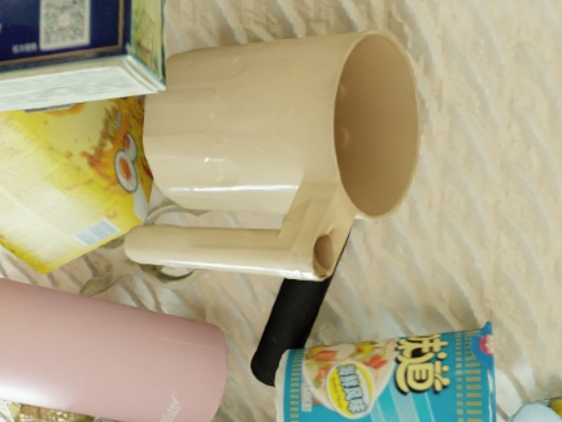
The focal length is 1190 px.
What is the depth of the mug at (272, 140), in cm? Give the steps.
Endpoints: (143, 144), (420, 144)
Physical size ≈ 12.6 cm
Apparent size = 420 - 143 = 277 px
Distance from the camera = focal length × physical size / apparent size = 1190 × 12.6 / 277 = 54.1 cm
